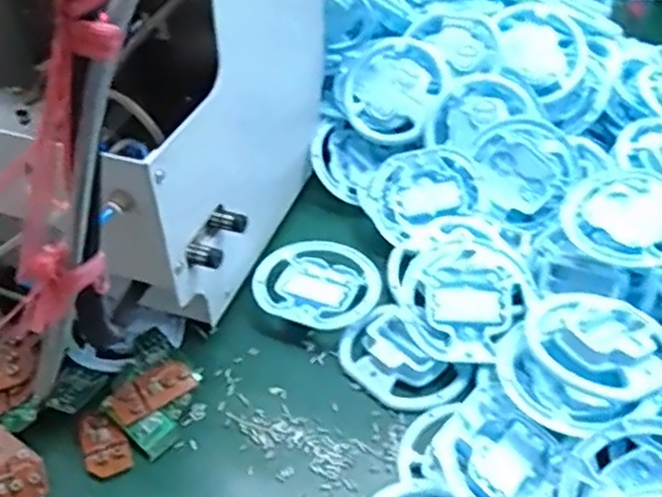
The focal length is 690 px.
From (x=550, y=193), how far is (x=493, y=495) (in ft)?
0.967

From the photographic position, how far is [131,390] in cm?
51.0

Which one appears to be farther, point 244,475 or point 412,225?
point 412,225

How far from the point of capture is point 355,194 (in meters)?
0.676

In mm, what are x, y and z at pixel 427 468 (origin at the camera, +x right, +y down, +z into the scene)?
(66, 150, 471)

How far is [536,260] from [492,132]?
0.427 ft

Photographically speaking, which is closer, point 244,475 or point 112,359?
point 244,475

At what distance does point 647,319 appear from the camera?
0.482 meters

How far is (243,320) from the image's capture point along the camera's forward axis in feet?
1.891

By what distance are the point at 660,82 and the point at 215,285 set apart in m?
0.477

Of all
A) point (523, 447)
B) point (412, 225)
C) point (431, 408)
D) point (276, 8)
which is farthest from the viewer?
point (412, 225)

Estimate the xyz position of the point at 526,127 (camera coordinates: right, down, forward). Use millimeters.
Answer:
(181, -112, 636)

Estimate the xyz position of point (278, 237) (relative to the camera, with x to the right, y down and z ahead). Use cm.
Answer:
(-4.9, -1.0, 64.0)

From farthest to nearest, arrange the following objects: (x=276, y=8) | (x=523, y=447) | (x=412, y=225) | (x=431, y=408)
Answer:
(x=412, y=225) > (x=276, y=8) > (x=431, y=408) > (x=523, y=447)

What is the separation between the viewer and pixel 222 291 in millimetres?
552

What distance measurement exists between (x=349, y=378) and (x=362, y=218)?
0.612 feet

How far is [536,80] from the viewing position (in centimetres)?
66.7

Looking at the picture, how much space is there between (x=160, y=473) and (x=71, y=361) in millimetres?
118

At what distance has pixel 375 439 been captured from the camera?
49.8 centimetres

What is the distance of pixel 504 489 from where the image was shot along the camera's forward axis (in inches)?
17.38

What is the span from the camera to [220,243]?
1.716 ft

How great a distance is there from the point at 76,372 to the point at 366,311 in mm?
231
